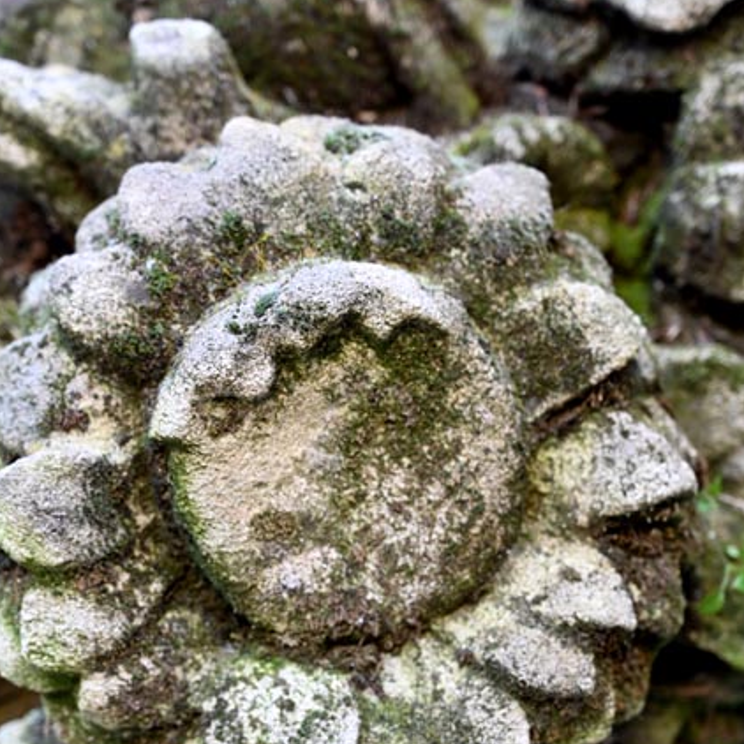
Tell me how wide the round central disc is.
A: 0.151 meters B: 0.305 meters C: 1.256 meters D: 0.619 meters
A
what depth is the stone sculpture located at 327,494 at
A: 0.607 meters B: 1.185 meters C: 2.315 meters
A
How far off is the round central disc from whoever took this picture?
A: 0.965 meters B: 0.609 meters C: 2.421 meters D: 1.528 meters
B
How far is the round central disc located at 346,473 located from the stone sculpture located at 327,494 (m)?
0.012 meters
